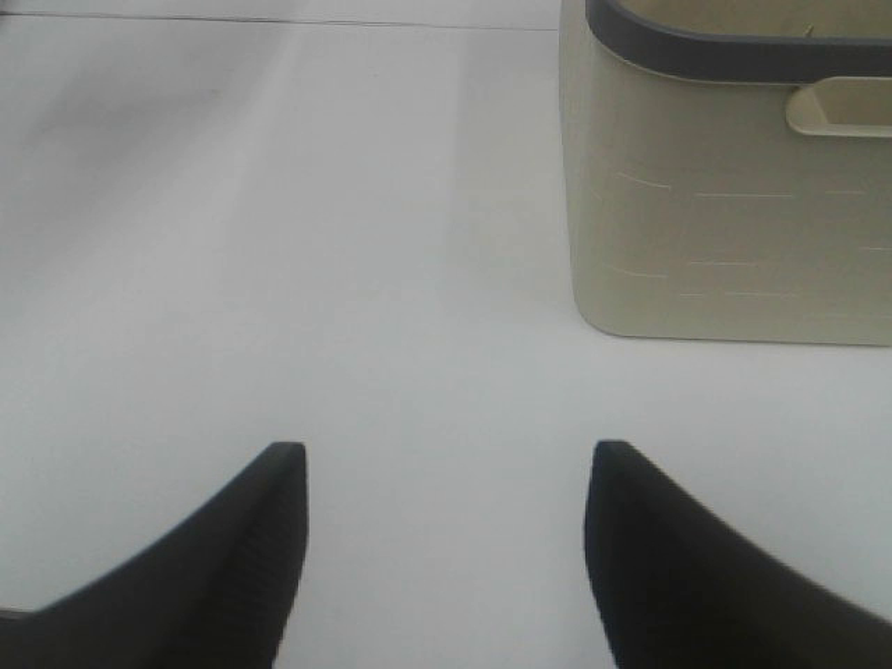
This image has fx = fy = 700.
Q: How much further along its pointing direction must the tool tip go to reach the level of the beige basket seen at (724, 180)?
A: 21.7 centimetres forward.
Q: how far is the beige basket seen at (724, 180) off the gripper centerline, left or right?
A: It's 13.1 centimetres to the right.
